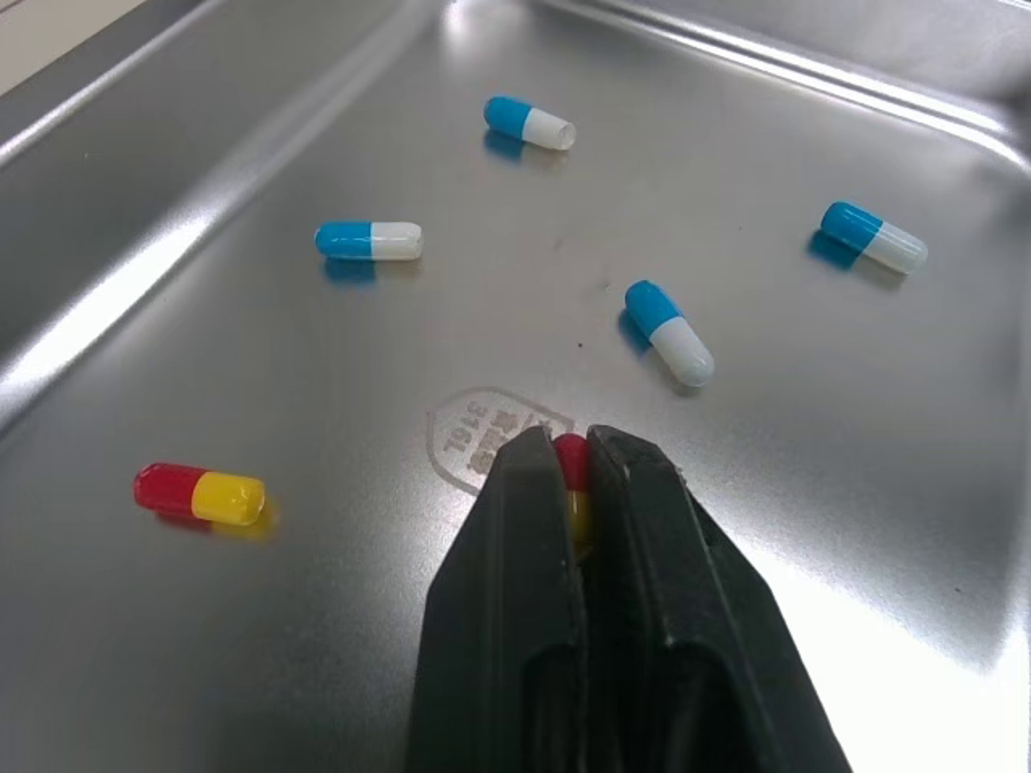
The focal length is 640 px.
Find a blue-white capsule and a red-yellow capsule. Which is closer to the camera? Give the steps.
Blue-white capsule: at (509, 116), depth ~ 14.1 cm
Red-yellow capsule: at (169, 490), depth ~ 9.3 cm
Depths: 9.3 < 14.1
Closer: red-yellow capsule
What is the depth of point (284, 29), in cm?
14.9
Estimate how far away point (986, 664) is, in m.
0.09
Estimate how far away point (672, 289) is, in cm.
12.5
